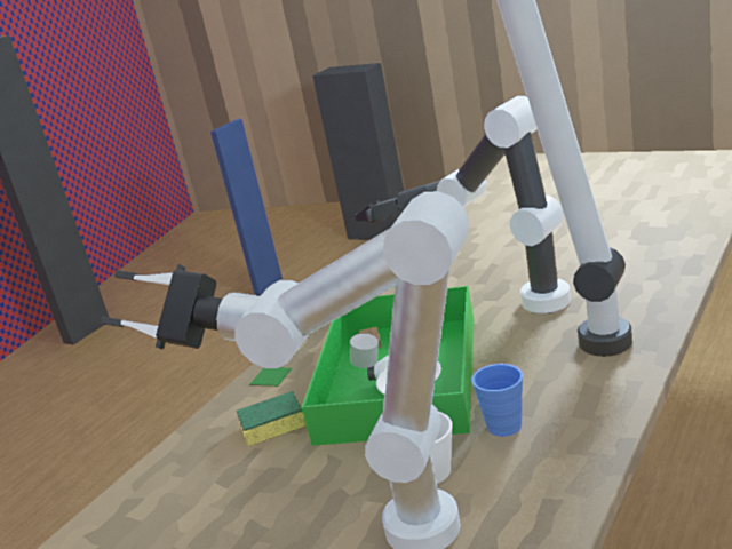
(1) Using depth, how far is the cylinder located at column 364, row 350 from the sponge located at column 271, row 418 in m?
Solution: About 0.20 m.
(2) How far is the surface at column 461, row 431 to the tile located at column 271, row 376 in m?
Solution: About 0.44 m.
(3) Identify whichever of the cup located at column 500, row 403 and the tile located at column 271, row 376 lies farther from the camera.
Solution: The tile.
